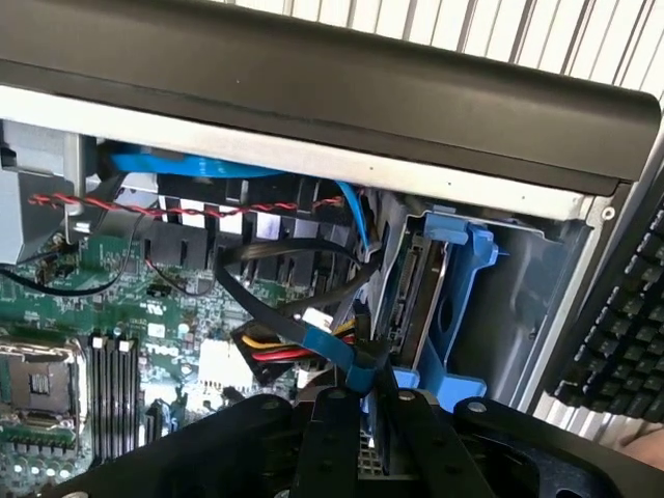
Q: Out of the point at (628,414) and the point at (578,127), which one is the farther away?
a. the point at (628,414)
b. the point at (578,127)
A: a
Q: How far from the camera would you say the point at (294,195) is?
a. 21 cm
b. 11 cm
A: a
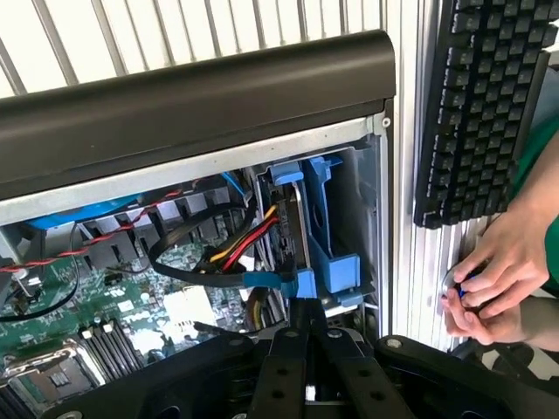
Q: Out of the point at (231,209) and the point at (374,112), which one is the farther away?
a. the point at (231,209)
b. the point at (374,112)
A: a
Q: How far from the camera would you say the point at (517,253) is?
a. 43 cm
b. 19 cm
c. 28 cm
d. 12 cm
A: a
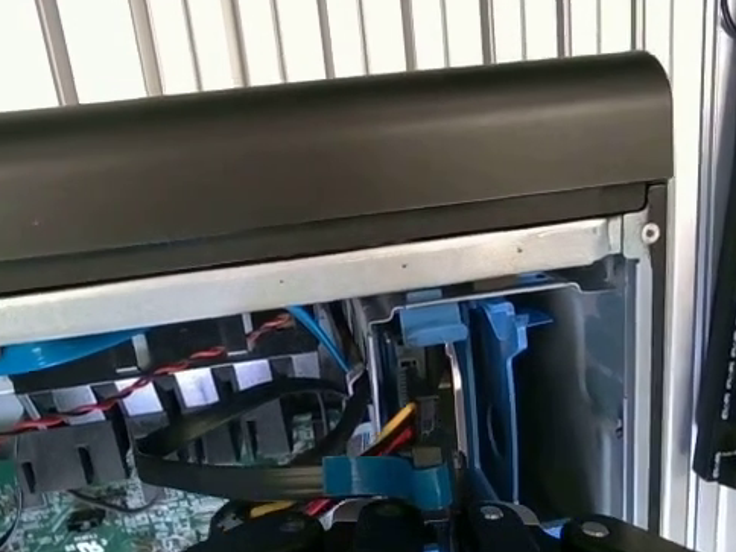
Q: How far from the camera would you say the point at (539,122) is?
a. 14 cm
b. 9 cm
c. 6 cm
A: a
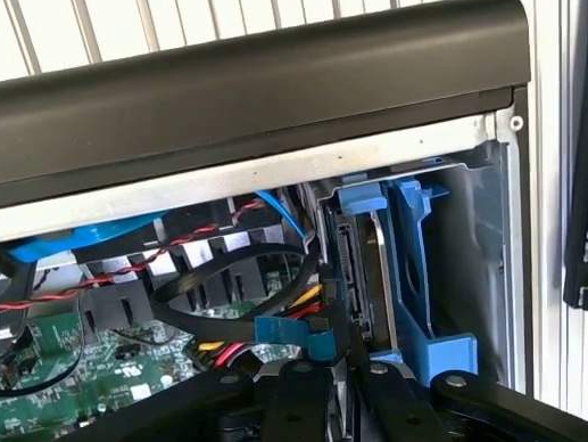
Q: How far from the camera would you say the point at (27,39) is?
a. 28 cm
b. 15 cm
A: a
